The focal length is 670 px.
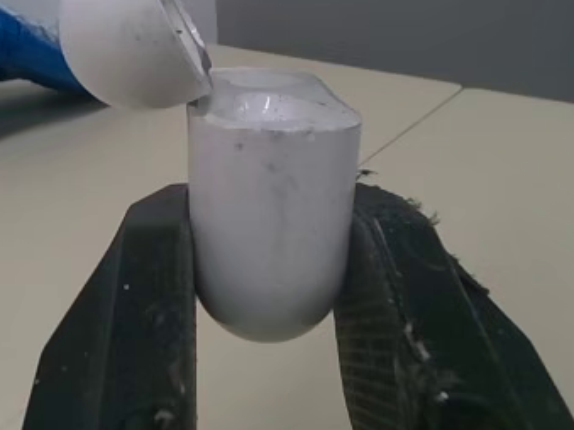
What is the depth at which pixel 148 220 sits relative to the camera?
7.8 centimetres

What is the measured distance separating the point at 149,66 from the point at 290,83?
0.055 ft

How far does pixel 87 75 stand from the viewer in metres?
0.075

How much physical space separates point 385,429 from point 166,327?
0.084ft

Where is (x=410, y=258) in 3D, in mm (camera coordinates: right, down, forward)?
(13, 5, 75)

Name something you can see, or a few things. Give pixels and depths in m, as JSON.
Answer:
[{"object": "earbud case", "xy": [273, 168], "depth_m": 0.072}]

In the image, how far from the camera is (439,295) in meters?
0.071

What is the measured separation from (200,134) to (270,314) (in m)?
0.023

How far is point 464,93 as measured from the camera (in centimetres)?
60.2

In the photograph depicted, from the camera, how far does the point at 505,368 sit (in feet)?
0.218

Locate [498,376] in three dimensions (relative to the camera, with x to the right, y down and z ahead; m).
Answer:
(0.019, 0.015, 0.066)

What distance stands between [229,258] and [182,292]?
0.011 meters

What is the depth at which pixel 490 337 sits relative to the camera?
0.225ft

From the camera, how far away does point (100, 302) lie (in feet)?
0.221

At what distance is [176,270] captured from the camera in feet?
0.231
